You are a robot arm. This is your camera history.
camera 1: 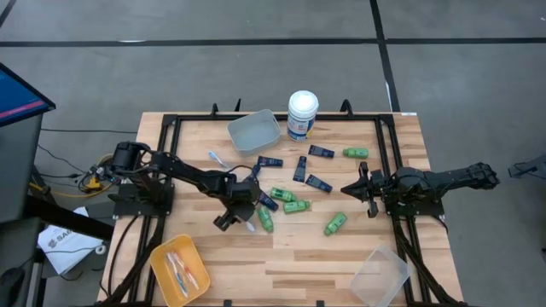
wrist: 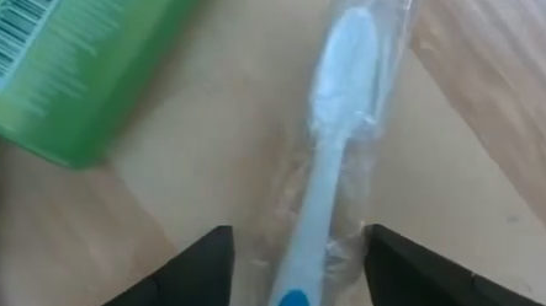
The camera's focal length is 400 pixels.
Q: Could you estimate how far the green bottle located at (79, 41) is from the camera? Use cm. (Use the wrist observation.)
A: 8.5 cm
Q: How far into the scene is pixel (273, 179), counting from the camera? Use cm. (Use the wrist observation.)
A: 11.2 cm
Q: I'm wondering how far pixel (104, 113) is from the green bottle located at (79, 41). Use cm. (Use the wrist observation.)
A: 1.6 cm
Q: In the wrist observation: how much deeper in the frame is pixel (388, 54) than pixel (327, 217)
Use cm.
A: 2.3 cm
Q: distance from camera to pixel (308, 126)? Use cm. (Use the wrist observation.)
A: 11.3 cm
